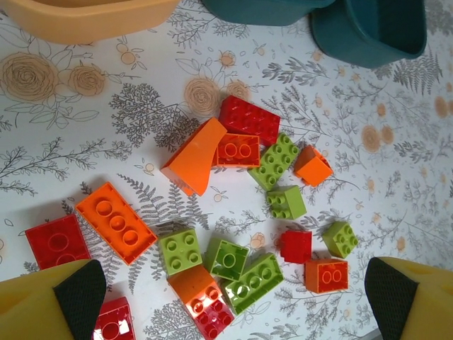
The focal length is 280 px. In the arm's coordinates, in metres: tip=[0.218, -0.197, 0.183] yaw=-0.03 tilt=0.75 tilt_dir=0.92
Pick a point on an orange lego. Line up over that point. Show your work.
Orange lego: at (104, 208)
Where the gripper would land: (143, 235)
Error right in the image ≈ -0.032 m
Error up in the image ≈ 0.022 m
Image right, in the arm's axes = (cos(yaw), sin(yaw)) = (cos(-0.03), sin(-0.03)) = (1.000, -0.030)
Image up, in the arm's axes = (-sin(yaw), cos(yaw)) = (0.030, 1.000)
Move = error right × image right + error up × image up = -0.032 × (1.000, -0.030) + 0.022 × (0.030, 1.000) = (-0.031, 0.023) m
Goal = tip + move = (0.218, -0.197) + (-0.031, 0.023) = (0.187, -0.174) m
Distance to move = √((-0.031)² + 0.023²) = 0.039 m
Already lined up (within 0.02 m)? 0.039 ≥ 0.02, so no
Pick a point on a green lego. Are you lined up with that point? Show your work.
Green lego: at (280, 155)
Where the gripper would land: (143, 235)
Error right in the image ≈ 0.146 m
Error up in the image ≈ 0.078 m
Image right, in the arm's axes = (cos(yaw), sin(yaw)) = (cos(-0.03), sin(-0.03)) = (1.000, -0.030)
Image up, in the arm's axes = (-sin(yaw), cos(yaw)) = (0.030, 1.000)
Move = error right × image right + error up × image up = 0.146 × (1.000, -0.030) + 0.078 × (0.030, 1.000) = (0.148, 0.074) m
Goal = tip + move = (0.218, -0.197) + (0.148, 0.074) = (0.366, -0.123) m
Distance to move = √(0.148² + 0.074²) = 0.165 m
Lined up (within 0.02 m)? 0.165 ≥ 0.02, so no
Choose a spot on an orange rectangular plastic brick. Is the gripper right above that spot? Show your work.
Orange rectangular plastic brick: at (326, 275)
Where the gripper would land: (143, 235)
Error right in the image ≈ 0.199 m
Error up in the image ≈ -0.056 m
Image right, in the arm's axes = (cos(yaw), sin(yaw)) = (cos(-0.03), sin(-0.03)) = (1.000, -0.030)
Image up, in the arm's axes = (-sin(yaw), cos(yaw)) = (0.030, 1.000)
Move = error right × image right + error up × image up = 0.199 × (1.000, -0.030) + (-0.056) × (0.030, 1.000) = (0.197, -0.062) m
Goal = tip + move = (0.218, -0.197) + (0.197, -0.062) = (0.415, -0.259) m
Distance to move = √(0.197² + (-0.062)²) = 0.207 m
Lined up (within 0.02 m)? 0.207 ≥ 0.02, so no
